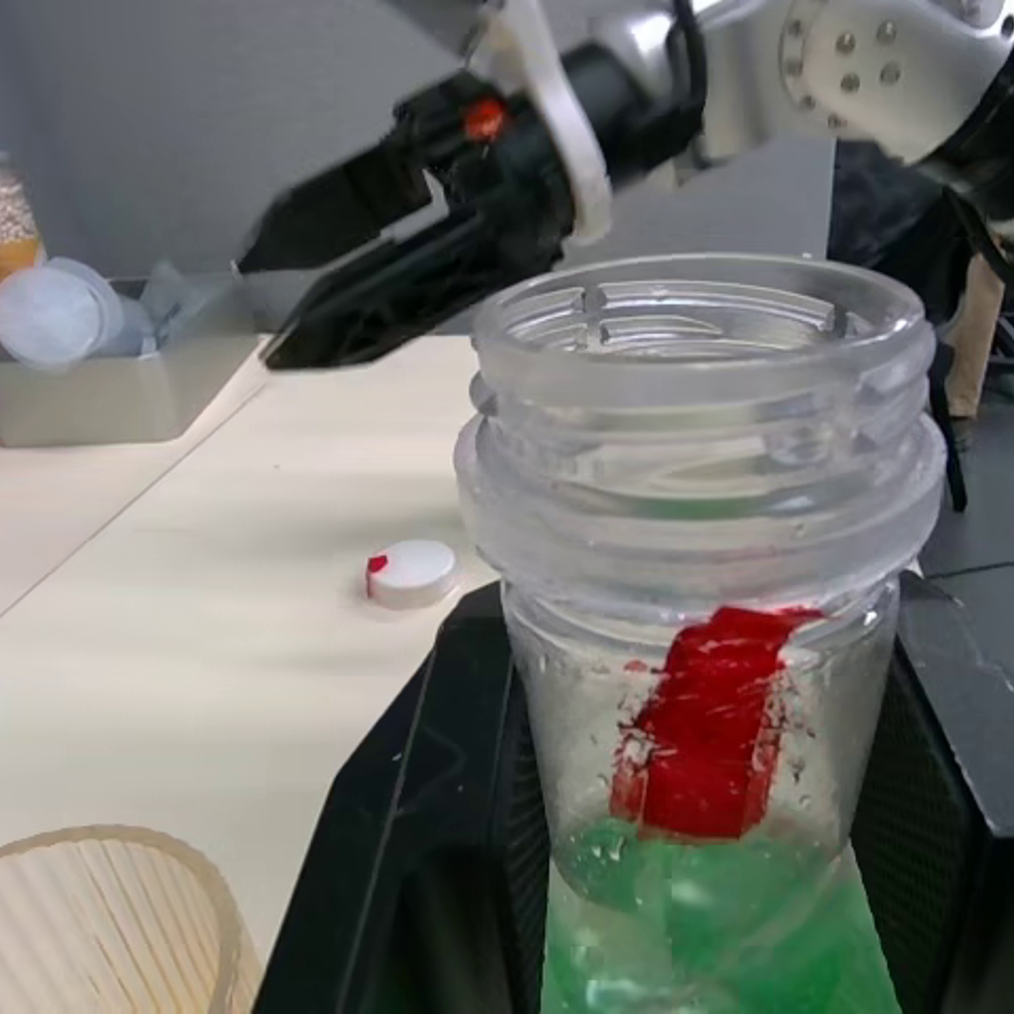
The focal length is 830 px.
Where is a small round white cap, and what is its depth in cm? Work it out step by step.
Location: (408, 575)
Edges: (366, 574), (457, 574)
Size in pixels = 457 - 366 = 91 px
True size ~ 3.7 cm
Distance from the camera = focal length * true size / size in pixels = 830 * 3.7 / 91 = 33.7 cm
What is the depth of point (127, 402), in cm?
47.0
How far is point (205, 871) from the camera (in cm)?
13.6
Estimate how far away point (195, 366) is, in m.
0.515
